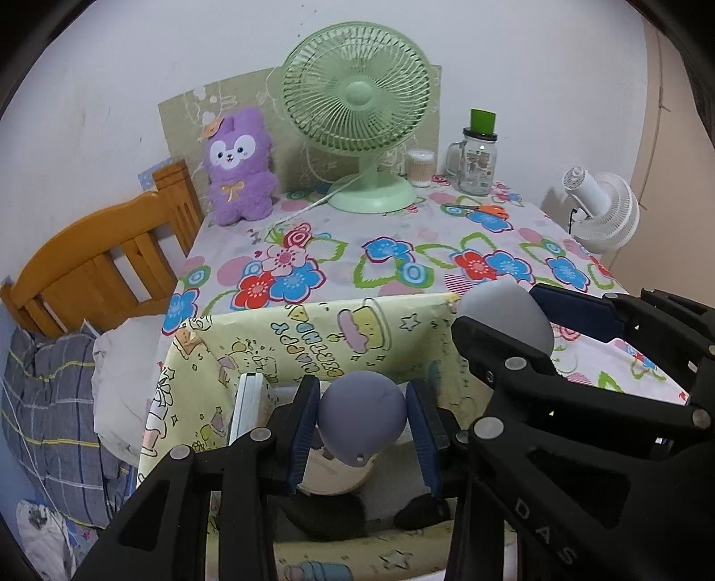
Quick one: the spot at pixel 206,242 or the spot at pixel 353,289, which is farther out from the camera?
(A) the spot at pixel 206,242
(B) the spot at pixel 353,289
(A) the spot at pixel 206,242
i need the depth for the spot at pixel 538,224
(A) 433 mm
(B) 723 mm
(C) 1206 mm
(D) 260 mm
(A) 433 mm
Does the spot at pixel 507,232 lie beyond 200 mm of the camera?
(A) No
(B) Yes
(B) Yes
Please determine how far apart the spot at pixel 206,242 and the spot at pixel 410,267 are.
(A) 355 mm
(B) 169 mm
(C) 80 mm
(A) 355 mm
